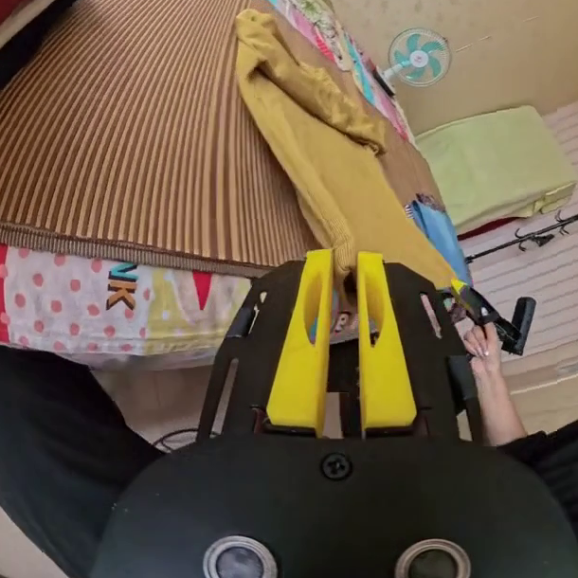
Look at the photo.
In this picture, how far from the camera is the point at (547,322)?
(A) 684.5 cm (B) 154.4 cm (C) 1441.3 cm (D) 325.0 cm
(B)

Estimate the camera's range to the point at (373,96).
(A) 372.9 cm (B) 753.3 cm (C) 184.6 cm (D) 91.4 cm
(D)

Compare the depth of the point at (160,74) and the point at (533,169); which is closer to the camera?
(A) the point at (533,169) (B) the point at (160,74)
(B)

how far away is the point at (359,39) from the camera in this shot
(A) 105.8 cm (B) 216.4 cm
(A)

What's the length of the vector from the point at (533,169) to the point at (359,39)?
(A) 163.0 cm (B) 28.1 cm (C) 50.4 cm (D) 90.7 cm
(A)

